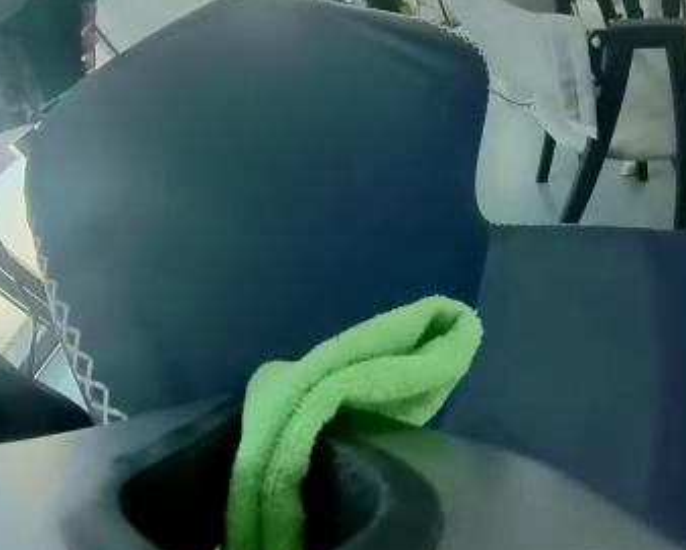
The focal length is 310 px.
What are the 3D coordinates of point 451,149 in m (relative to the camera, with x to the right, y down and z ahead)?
(0.122, -0.132, 0.321)

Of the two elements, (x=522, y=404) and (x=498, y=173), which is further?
(x=498, y=173)

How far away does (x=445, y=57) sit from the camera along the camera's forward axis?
0.894 feet

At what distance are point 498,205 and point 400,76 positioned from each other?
846 millimetres

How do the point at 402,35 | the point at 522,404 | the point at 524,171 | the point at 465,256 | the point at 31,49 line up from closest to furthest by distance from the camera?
the point at 31,49 < the point at 402,35 < the point at 522,404 < the point at 465,256 < the point at 524,171

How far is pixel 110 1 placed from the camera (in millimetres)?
1179

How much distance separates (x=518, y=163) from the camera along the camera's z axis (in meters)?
1.04

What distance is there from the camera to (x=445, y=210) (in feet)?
1.11

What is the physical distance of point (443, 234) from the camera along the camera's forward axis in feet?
1.11

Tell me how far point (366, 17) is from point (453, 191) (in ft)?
0.66

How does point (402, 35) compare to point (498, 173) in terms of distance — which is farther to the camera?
point (498, 173)

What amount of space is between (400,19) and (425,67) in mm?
53

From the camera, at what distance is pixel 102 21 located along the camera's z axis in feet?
4.10

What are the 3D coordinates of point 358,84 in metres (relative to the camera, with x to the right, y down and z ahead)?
(0.020, -0.164, 0.242)

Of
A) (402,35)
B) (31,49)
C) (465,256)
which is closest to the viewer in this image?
(31,49)

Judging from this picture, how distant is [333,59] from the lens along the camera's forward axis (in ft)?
0.74

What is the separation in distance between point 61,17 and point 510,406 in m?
0.53

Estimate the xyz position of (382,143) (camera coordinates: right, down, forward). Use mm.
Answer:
(39, -117, 267)

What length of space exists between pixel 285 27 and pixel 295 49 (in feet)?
0.07

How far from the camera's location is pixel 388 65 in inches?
9.94

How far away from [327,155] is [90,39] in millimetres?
213

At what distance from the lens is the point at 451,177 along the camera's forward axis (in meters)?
0.33
